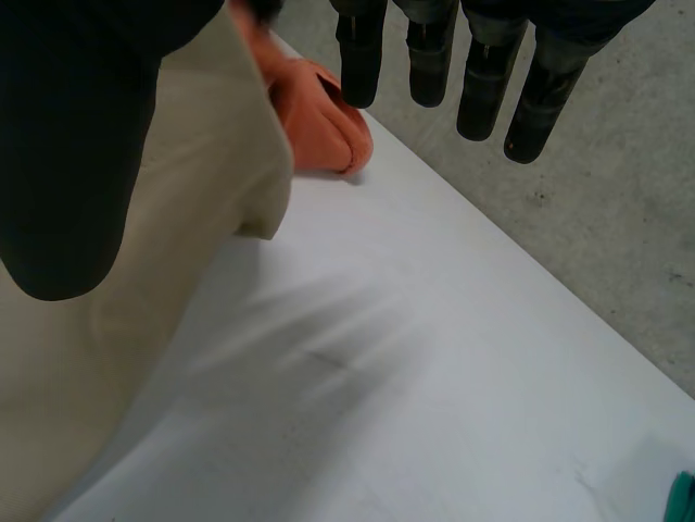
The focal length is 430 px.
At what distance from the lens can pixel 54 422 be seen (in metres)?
0.162

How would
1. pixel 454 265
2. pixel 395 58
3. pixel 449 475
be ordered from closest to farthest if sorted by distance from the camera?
pixel 449 475, pixel 454 265, pixel 395 58

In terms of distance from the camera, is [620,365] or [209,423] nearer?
[209,423]

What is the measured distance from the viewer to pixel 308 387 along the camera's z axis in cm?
24.0

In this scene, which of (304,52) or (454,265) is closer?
(454,265)

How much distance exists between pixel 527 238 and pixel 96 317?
624 mm

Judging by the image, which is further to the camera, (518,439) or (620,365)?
(620,365)

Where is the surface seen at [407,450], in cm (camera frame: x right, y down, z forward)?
(3.7, 11.0, 24.3)

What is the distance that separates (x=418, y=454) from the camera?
24.7cm

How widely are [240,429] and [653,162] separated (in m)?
0.618

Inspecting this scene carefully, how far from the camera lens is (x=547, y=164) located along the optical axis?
0.633 m

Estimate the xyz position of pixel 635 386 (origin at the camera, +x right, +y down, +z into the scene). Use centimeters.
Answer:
(34.5, 15.2, 50.0)

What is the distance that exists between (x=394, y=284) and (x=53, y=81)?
32.5 centimetres

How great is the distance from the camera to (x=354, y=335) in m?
0.293

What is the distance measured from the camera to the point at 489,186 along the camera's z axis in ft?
2.253

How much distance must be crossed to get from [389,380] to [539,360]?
0.208 meters

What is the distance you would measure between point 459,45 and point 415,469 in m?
0.643

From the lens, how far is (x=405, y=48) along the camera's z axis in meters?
0.722

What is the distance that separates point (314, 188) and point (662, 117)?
1.548 feet

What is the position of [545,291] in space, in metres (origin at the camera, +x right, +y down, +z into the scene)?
(0.273, 0.046, 0.576)

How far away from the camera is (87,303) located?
193 mm

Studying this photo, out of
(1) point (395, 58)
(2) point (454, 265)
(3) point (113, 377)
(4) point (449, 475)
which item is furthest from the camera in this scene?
(1) point (395, 58)

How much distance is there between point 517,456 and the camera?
0.950 feet
